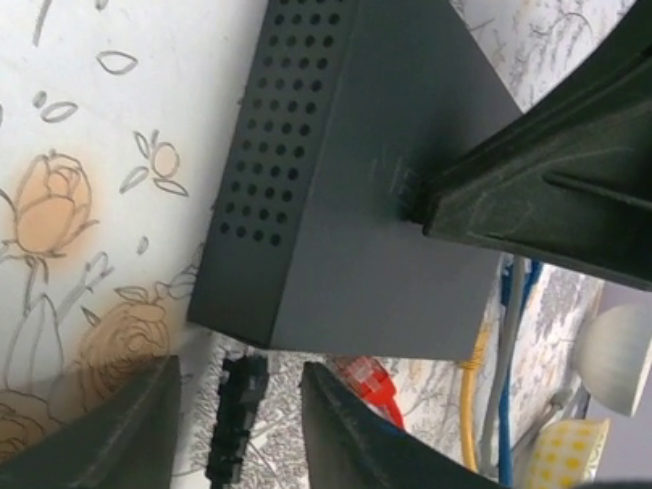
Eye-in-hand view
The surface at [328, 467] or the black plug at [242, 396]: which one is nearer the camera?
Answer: The surface at [328, 467].
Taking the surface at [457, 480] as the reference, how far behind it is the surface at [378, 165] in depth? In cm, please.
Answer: Approx. 8.6cm.
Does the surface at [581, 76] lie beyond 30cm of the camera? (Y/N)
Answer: N.
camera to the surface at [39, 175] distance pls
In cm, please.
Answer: Approx. 10.8cm.
